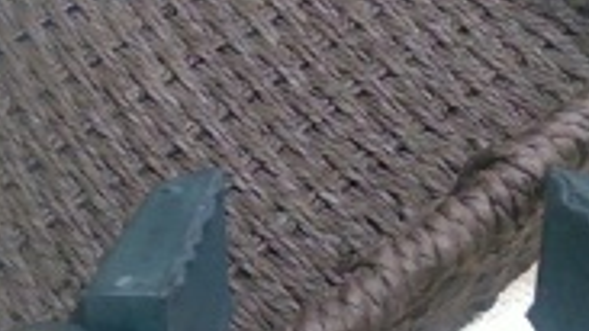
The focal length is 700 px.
**Question:** Estimate depth: pixel <268, 20>. I need it in centimetres. Digits only.
**Answer:** 25.8

**Question:** Range to pixel <349, 139>? I need it in centimetres. Digits only.
**Answer:** 23.0

**Question:** i need the depth for pixel <210, 110>
I need it in centimetres. Digits only.
**Answer:** 23.7

**Question:** Need depth of pixel <101, 75> from the camera. I need it in centimetres. Digits only.
**Answer:** 24.5

**Question:** Straight-line distance, pixel <252, 11> to pixel <101, 75>? I need it in centimetres. Digits only.
**Answer:** 5.9

**Question:** How far is pixel <252, 11> from where the picture was taken? I need it in centimetres. Digits only.
**Answer:** 26.1

